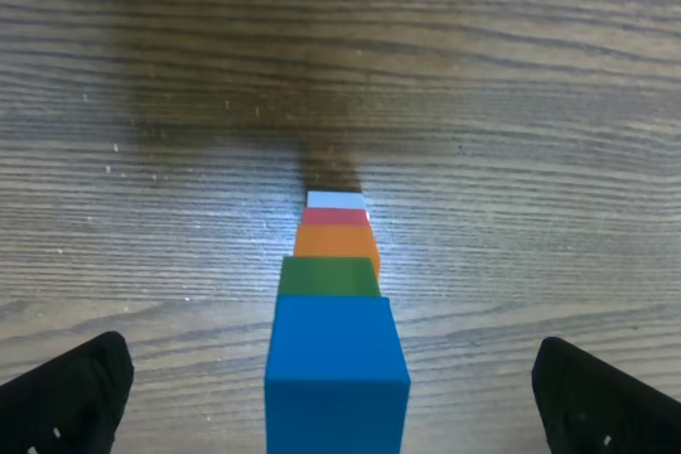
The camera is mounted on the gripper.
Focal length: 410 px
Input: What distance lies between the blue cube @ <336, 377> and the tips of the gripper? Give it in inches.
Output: Around 0.8 inches
